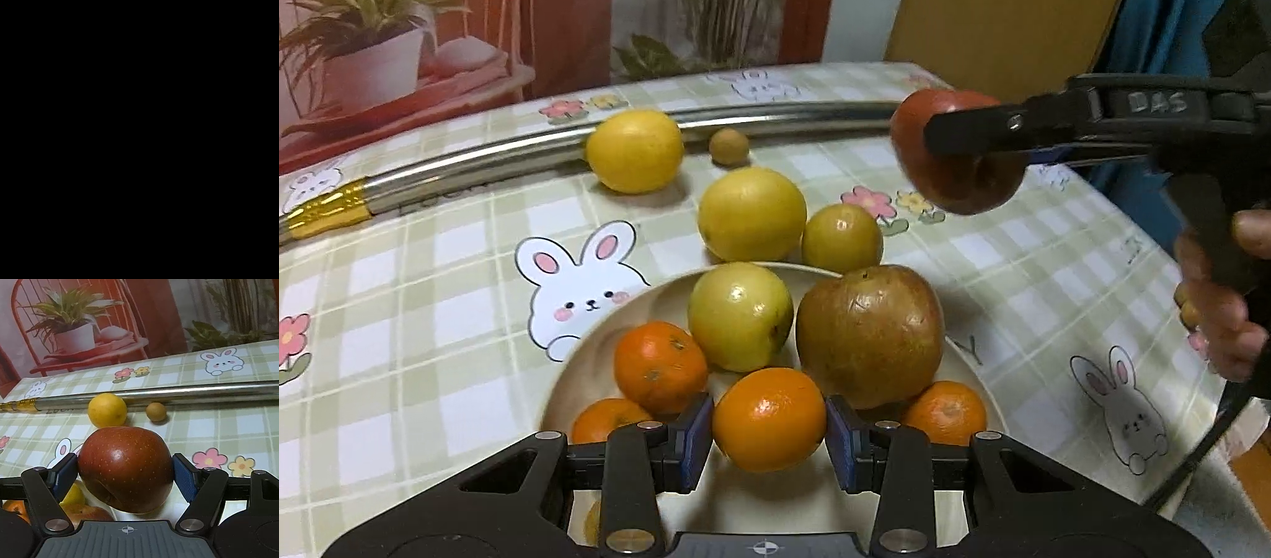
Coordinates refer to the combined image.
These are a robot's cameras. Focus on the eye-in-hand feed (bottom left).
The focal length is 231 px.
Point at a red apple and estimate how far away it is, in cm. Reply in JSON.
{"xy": [125, 473], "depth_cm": 11.0}
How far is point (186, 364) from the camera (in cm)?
41.5
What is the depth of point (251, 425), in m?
0.254
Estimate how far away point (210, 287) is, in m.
0.502
